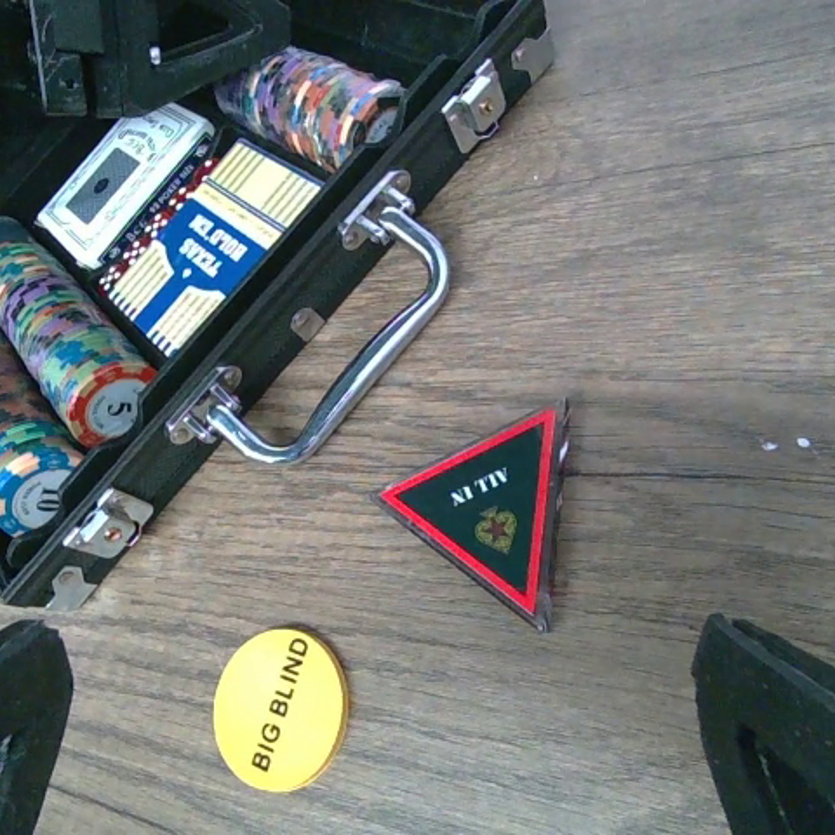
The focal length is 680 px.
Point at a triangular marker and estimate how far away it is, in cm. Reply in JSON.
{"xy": [482, 505], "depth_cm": 20.1}
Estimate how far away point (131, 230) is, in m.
0.322
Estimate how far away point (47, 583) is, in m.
0.249
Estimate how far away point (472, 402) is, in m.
0.228
